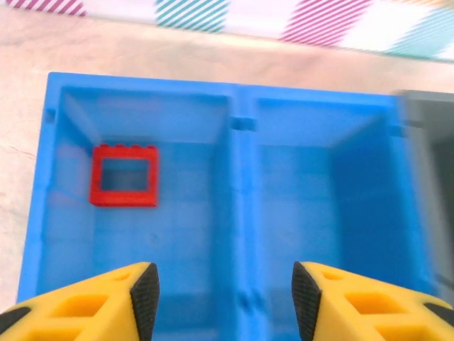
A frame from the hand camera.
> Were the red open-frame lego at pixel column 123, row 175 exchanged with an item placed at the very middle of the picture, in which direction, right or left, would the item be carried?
Left
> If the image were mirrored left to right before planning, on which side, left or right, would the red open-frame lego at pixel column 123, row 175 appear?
Right
